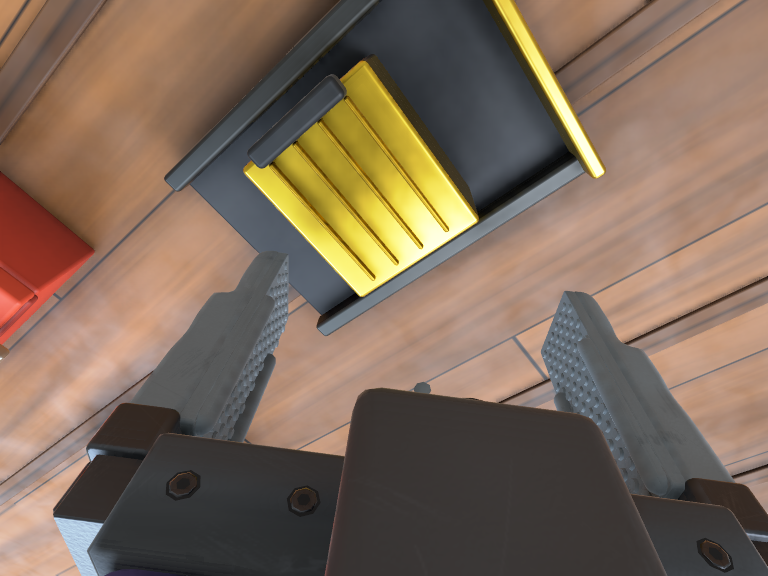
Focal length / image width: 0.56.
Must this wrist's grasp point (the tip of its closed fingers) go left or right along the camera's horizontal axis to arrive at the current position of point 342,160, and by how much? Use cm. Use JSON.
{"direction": "left", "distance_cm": 2.8}

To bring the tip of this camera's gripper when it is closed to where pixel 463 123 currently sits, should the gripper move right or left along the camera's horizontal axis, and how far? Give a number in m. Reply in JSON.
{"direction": "right", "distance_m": 0.021}

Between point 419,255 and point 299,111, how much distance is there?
6.9 centimetres

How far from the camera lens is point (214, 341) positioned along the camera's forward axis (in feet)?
0.347

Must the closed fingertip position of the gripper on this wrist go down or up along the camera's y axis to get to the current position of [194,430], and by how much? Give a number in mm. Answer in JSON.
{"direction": "down", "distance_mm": 23}

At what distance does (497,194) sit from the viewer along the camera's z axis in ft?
0.657

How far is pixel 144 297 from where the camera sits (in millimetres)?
259

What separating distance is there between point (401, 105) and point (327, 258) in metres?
0.064

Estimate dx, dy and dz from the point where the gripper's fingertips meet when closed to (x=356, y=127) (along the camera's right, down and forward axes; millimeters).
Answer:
(-23, -61, -7)

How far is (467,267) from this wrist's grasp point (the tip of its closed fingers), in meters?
0.086

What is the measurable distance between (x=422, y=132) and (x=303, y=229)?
5.8 centimetres

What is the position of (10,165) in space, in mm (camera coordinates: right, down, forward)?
(-190, -62, 222)

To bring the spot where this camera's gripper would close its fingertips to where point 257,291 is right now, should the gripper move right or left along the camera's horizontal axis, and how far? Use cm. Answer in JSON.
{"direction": "left", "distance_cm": 5.0}

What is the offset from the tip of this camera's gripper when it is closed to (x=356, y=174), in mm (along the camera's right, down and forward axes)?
(-23, -47, 2)

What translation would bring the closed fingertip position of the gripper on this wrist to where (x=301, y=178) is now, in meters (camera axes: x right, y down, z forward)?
(-0.043, -0.046, 0.004)

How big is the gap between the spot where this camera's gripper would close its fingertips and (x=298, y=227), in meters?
0.057

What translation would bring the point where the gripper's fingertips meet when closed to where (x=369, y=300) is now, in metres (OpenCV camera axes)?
(-0.020, 0.000, 0.064)

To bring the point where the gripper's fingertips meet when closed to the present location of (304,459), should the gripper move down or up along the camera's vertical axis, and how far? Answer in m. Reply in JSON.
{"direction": "down", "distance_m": 0.022}

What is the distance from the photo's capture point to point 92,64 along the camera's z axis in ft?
0.640

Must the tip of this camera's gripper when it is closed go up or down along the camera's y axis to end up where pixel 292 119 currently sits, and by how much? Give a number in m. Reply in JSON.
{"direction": "up", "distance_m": 0.061}
